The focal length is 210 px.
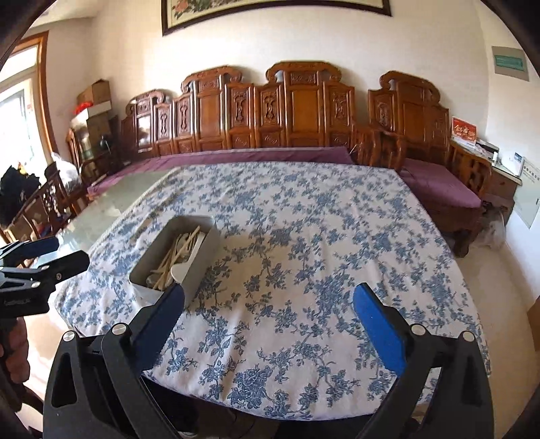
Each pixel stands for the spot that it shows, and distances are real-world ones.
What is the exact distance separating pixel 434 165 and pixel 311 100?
0.995 metres

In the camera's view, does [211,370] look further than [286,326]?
No

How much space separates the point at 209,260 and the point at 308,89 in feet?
4.382

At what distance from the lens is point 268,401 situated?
0.200 metres

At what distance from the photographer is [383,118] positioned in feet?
3.750

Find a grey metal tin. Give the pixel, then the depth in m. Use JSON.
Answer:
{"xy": [203, 267], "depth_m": 0.377}

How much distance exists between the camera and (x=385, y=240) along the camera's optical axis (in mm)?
420

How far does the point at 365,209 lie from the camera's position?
20.55 inches

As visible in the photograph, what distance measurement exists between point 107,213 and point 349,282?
0.837m

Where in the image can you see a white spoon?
(179, 272)

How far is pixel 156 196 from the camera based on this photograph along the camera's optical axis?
26.85 inches

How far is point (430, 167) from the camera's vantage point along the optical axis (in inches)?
40.76

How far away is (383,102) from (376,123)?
17.8cm

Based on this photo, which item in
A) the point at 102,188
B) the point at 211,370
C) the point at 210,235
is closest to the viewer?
the point at 211,370

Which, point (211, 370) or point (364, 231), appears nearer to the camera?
point (211, 370)

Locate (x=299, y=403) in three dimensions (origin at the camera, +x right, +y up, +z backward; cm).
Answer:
(3.9, -22.4, -19.4)

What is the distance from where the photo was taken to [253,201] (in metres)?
0.586

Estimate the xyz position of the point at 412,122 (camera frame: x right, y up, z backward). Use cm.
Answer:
(103.2, 76.0, -108.3)

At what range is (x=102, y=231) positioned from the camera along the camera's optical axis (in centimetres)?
53.3
